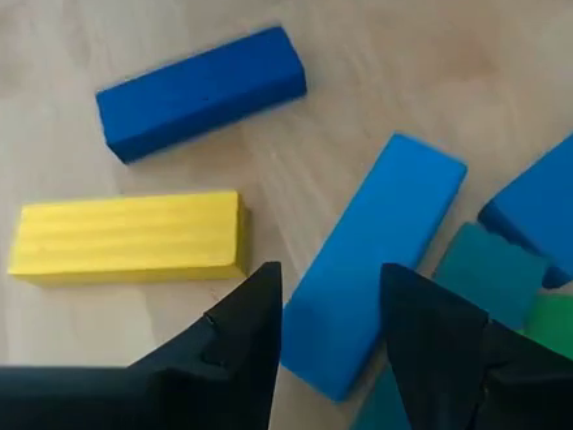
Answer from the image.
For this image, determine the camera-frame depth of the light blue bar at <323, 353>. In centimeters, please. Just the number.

10.8

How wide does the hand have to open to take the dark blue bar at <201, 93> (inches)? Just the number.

1.0

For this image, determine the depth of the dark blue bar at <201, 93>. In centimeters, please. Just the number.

14.2

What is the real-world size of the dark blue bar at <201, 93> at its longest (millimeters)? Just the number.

70

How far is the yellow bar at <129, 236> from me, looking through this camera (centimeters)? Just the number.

12.6

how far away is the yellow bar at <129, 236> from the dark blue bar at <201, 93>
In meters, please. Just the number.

0.053

